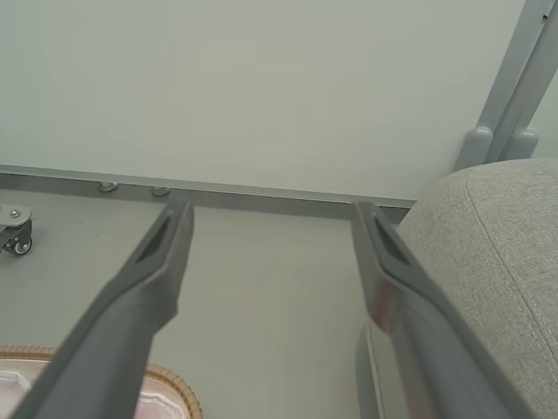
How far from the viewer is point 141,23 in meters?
0.534

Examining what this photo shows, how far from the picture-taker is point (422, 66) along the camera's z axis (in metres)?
0.561

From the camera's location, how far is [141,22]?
534mm

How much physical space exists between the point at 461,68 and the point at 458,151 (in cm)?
14.4

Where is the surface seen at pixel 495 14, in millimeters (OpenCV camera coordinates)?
(289, -258, 511)

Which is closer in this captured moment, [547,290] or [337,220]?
[547,290]

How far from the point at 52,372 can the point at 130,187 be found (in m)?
0.810

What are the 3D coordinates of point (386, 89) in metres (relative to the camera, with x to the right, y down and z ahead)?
(0.161, -0.181, 0.587)

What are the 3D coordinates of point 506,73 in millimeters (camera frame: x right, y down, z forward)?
(329, -196, 565)

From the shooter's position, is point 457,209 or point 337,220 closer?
point 457,209

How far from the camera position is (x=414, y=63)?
1.833 feet

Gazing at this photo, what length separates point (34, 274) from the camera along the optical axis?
2.091ft

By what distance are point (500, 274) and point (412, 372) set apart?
246mm

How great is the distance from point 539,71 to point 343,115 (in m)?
0.282

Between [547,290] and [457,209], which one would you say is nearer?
[547,290]

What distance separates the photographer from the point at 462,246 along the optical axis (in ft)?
1.045

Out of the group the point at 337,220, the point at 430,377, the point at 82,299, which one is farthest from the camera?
the point at 337,220

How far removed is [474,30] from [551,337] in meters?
0.439

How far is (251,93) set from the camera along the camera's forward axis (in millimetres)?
600

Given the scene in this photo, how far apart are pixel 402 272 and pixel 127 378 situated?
0.186 feet

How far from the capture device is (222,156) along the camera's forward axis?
682 millimetres

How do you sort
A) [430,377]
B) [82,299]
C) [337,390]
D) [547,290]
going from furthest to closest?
[82,299] → [337,390] → [547,290] → [430,377]

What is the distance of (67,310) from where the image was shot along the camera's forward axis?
595 mm
